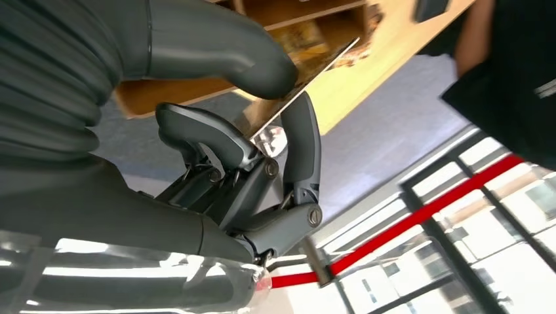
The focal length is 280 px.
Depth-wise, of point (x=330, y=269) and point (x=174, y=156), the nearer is point (x=330, y=269).
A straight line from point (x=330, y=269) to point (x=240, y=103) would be 2.8ft long.
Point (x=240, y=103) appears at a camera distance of 4.4ft.
